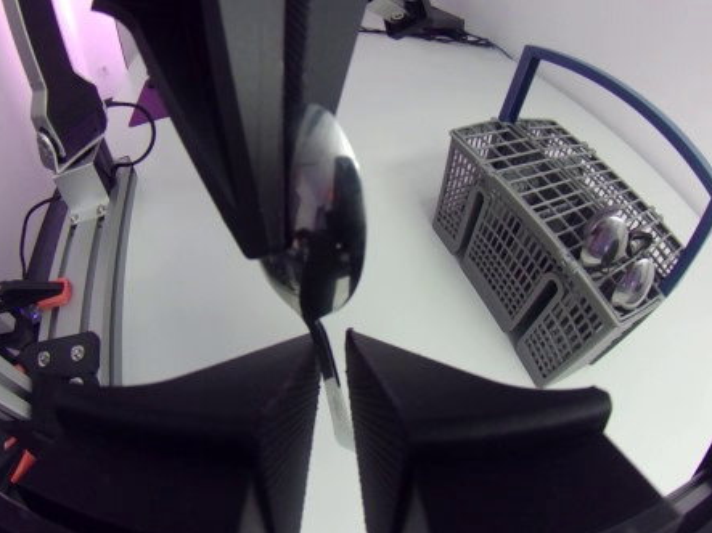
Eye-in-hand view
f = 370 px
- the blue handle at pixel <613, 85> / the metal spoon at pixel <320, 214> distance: 25.9 cm
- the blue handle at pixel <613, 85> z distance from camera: 19.1 cm
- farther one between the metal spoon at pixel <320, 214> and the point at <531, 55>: the point at <531, 55>
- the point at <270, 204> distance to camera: 6.4 cm
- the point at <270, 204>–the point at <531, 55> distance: 30.2 cm
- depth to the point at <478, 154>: 28.2 cm
